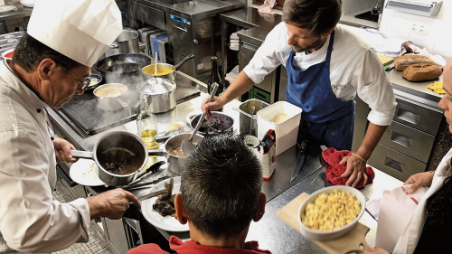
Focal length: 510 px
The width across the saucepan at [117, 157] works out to 0.2 meters.
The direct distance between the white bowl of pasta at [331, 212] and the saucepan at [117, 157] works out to 0.8 meters.
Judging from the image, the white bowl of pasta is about 0.2 meters long.
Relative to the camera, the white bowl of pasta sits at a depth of 1.6 meters.
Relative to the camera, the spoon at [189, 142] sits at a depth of 2.0 meters.
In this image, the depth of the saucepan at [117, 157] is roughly 1.9 meters.
